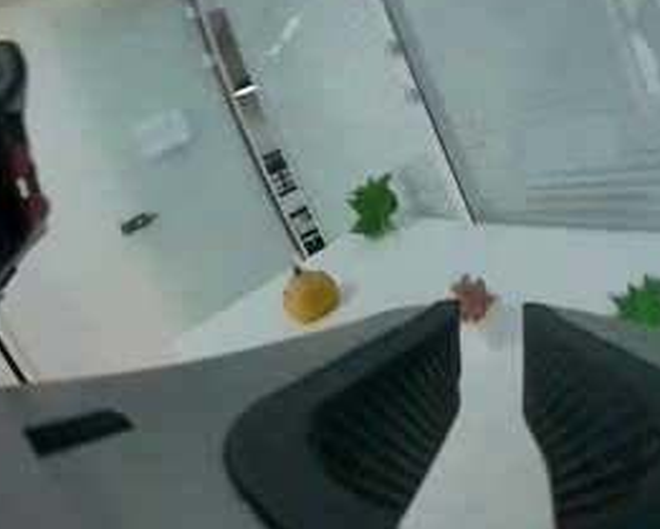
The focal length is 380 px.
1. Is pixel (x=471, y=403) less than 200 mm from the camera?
No
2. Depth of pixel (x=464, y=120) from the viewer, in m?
0.612 m
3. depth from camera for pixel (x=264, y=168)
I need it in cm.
258.6 cm
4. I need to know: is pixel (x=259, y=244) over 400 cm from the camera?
No
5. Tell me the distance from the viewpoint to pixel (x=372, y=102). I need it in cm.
82.6 cm
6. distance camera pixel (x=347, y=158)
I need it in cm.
110.6 cm
